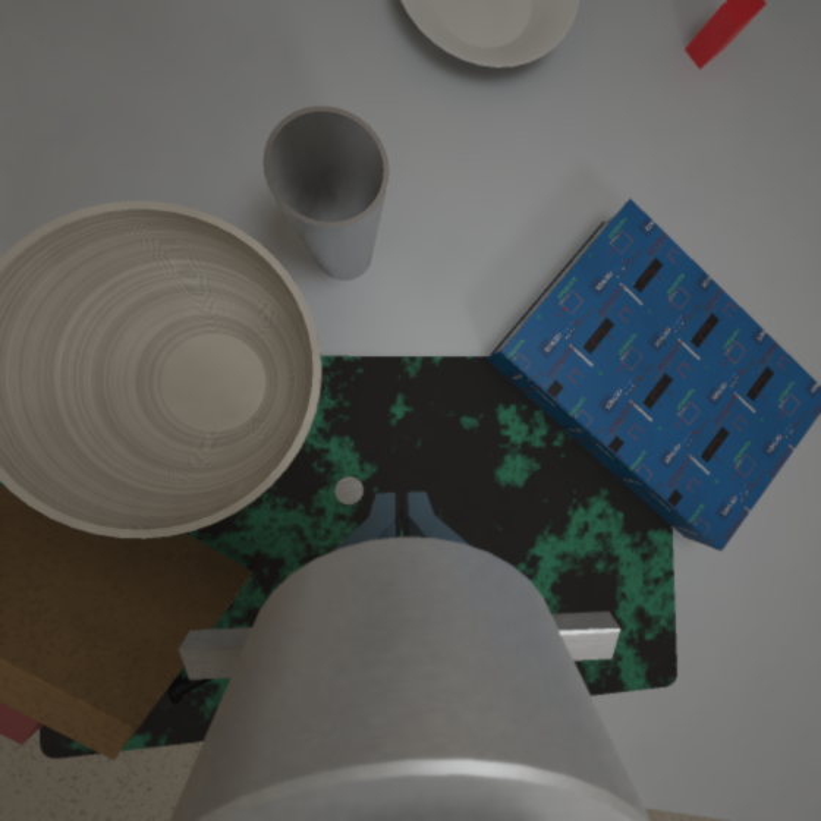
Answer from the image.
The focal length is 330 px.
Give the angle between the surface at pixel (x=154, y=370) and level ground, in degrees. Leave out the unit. 39
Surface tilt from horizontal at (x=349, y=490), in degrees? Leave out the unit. 0
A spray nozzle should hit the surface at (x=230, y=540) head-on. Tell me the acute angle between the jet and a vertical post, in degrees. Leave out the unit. 0
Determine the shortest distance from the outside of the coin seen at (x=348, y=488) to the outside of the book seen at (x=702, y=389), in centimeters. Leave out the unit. 15
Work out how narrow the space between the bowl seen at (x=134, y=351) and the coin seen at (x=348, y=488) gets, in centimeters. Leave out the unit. 6
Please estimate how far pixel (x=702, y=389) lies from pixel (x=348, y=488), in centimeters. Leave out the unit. 30
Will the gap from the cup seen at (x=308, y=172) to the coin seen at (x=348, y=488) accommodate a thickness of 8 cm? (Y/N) Y
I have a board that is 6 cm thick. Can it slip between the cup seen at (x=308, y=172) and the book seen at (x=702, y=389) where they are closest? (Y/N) Y
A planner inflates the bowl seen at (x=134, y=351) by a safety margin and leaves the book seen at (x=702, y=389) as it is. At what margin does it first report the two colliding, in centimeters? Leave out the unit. 13
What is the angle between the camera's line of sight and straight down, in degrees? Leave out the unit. 6
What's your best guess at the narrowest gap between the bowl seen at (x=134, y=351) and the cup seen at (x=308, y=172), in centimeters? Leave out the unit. 2
